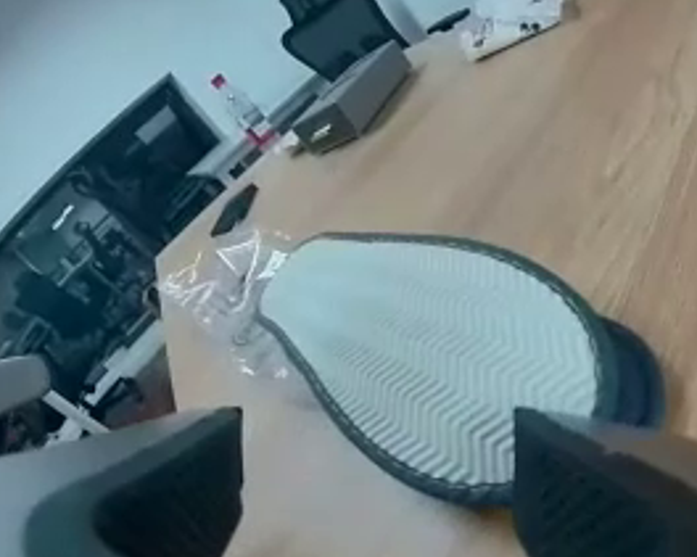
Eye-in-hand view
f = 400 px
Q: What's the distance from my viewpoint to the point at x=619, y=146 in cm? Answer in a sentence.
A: It's about 21.5 centimetres away.
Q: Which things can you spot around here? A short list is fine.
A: Slipper, clear plastic, box, bottle, chair, table
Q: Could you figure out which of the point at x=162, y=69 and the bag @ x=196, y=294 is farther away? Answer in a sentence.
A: I think the point at x=162, y=69.
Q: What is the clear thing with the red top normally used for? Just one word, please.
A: Drinking
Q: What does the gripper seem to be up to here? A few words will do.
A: Reaching to grasp a slipper
